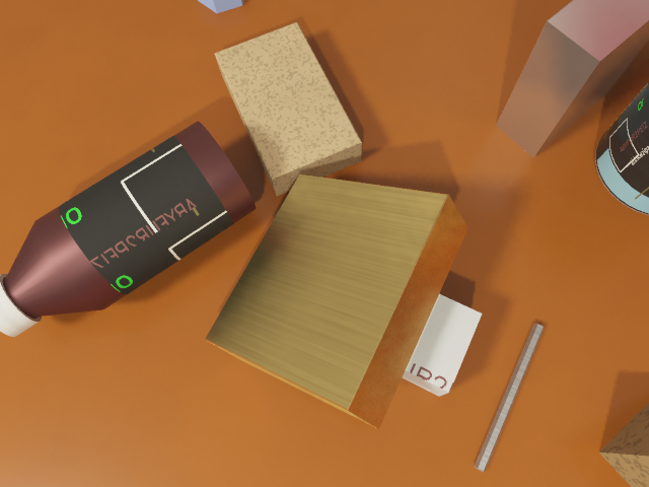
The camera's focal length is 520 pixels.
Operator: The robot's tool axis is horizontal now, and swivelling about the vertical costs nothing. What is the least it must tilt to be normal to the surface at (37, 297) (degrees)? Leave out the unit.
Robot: 39
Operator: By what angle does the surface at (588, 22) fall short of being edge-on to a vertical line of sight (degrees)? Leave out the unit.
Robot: 90
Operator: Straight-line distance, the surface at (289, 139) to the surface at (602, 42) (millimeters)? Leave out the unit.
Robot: 162
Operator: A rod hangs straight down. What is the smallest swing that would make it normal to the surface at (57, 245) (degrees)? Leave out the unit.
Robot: 6
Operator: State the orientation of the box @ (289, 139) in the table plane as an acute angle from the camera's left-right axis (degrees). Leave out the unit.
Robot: 66
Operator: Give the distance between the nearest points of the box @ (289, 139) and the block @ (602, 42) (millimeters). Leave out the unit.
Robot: 87
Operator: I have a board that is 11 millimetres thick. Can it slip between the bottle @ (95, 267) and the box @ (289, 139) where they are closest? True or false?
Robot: true
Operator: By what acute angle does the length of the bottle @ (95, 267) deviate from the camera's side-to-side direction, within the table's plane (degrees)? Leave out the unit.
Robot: 36
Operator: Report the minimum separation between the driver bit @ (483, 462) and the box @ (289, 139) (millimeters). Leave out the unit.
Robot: 135
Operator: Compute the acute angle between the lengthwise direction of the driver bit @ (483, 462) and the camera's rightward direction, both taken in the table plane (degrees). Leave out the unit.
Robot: 61
